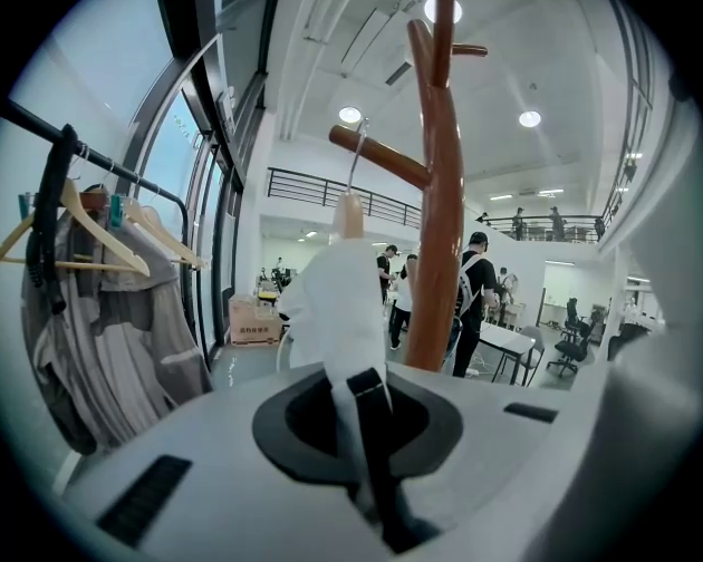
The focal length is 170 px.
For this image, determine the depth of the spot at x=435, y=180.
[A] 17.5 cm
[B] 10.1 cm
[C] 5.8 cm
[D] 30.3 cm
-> B
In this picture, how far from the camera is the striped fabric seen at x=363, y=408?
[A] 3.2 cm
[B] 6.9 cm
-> B
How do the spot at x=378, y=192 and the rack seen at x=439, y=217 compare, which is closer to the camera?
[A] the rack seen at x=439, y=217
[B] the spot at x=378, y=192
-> A
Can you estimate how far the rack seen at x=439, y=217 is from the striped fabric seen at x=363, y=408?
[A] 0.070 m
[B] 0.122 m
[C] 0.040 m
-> B
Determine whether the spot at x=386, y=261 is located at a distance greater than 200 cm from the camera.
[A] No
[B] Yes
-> B
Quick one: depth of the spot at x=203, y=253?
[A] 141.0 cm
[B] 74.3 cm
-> A
